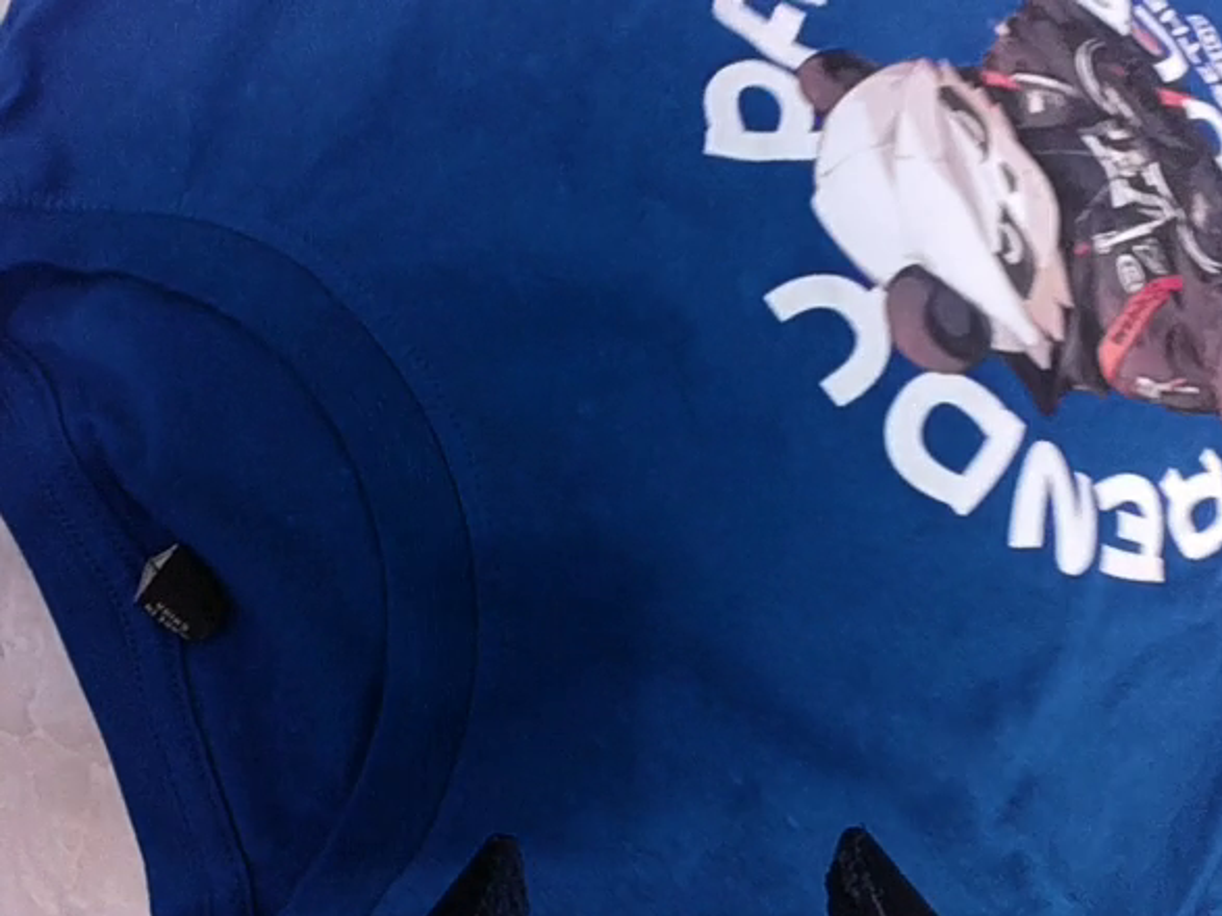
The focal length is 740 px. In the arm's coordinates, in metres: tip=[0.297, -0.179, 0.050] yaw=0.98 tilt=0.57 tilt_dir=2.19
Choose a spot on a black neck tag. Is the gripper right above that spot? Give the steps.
Black neck tag: pixel (184, 594)
Spot straight below the gripper: (629, 784)
Gap right in the picture ≈ -0.084 m
Gap up in the picture ≈ 0.037 m
Picture right, in the arm's axes = (cos(yaw), sin(yaw)) = (cos(0.98), sin(0.98)) = (0.557, 0.830)
Picture up, in the arm's axes = (-sin(yaw), cos(yaw)) = (-0.830, 0.557)
Move = gap right × picture right + gap up × picture up = -0.084 × (0.557, 0.830) + 0.037 × (-0.830, 0.557) = (-0.077, -0.049) m
New position = tip + move = (0.297, -0.179) + (-0.077, -0.049) = (0.220, -0.228) m
Distance to move = √((-0.077)² + (-0.049)²) = 0.091 m
Lined up (within 0.02 m)? 0.091 ≥ 0.02, so no
